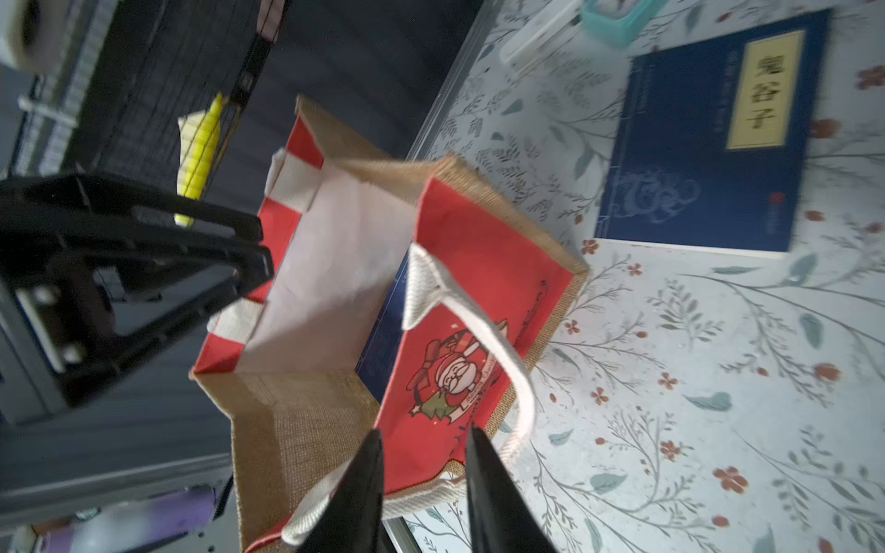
(1) how far to strafe and how far to raise or lower to aim at the yellow label
Tell me briefly.
Solution: Roughly 273 mm to the right and 91 mm up.
(2) how far to strafe and how far to raise or lower to aim at the navy book at pixel (705, 171)
Tell me briefly.
Solution: Roughly 237 mm to the right and 41 mm up.
(3) how far to strafe and how far to raise or lower to aim at the canvas bag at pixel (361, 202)
Tell me briefly.
Solution: Roughly 65 mm to the left and 14 mm up.
(4) For the gripper to line up with the white handle, what vertical move in the gripper's frame is needed? Tell me briefly.
Solution: About 20 mm up.
(5) Forward distance along the gripper's pointing direction, fingertips to the navy book at pixel (705, 171)? Answer in a sentence.
Solution: That'd be 215 mm.
(6) What is the forward (approach-axis) distance from the jaw tips to the canvas bag? Tell me briefly.
Solution: About 217 mm.
(7) Estimate how much forward motion is left before the fingertips draw even with the yellow label. Tell me briefly.
Solution: Around 226 mm to go.
